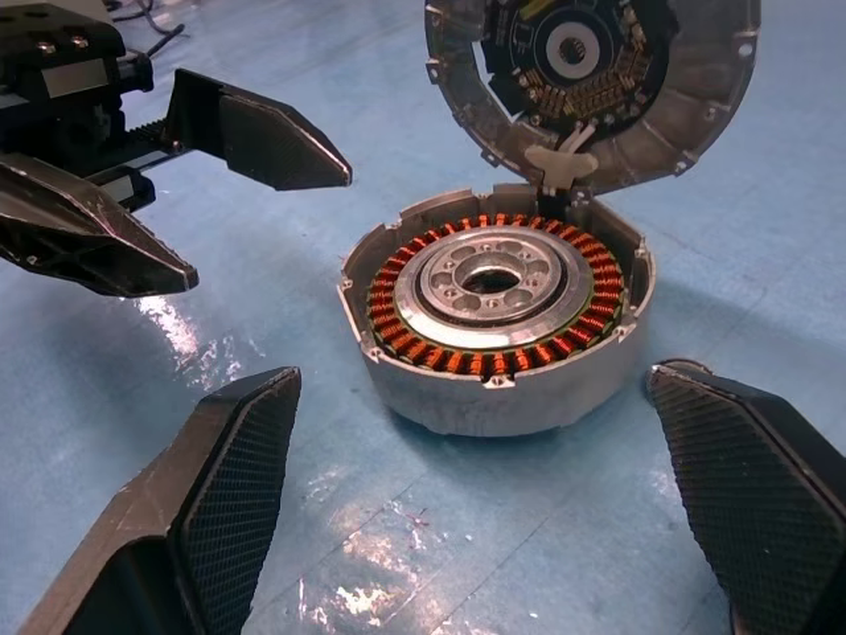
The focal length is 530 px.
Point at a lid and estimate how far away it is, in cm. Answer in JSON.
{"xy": [606, 95], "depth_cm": 15.3}
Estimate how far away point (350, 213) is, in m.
0.261
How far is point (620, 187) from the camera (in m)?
0.168
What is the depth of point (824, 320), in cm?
16.7
